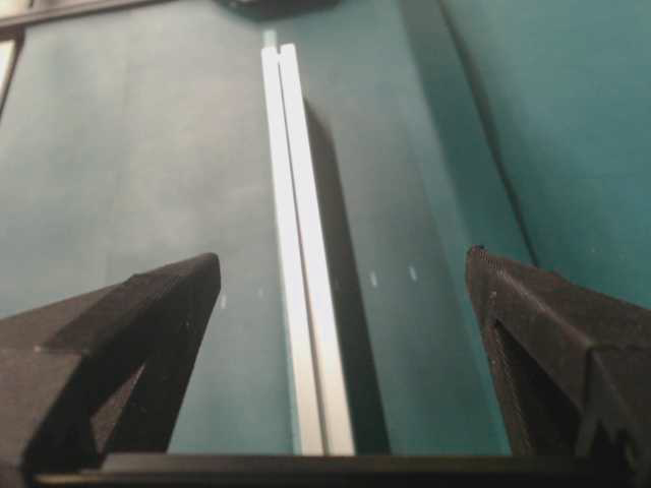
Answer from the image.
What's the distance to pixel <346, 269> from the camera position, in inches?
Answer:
19.0
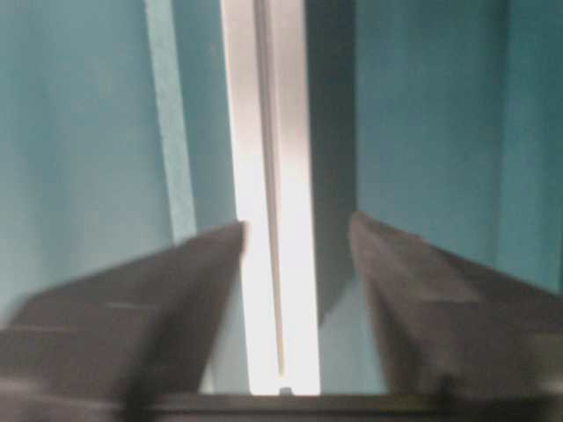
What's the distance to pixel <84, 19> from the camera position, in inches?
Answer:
9.8
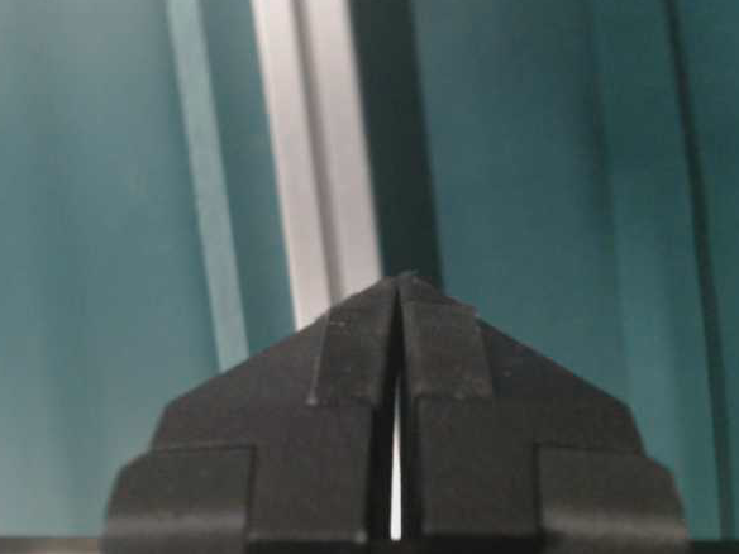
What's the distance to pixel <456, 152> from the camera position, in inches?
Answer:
12.2
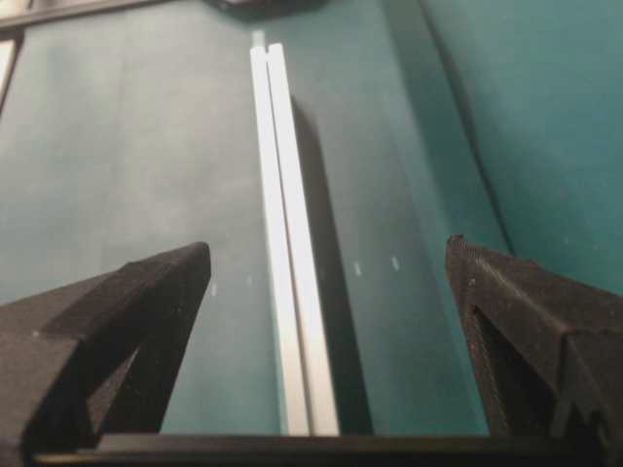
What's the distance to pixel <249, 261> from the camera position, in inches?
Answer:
18.0
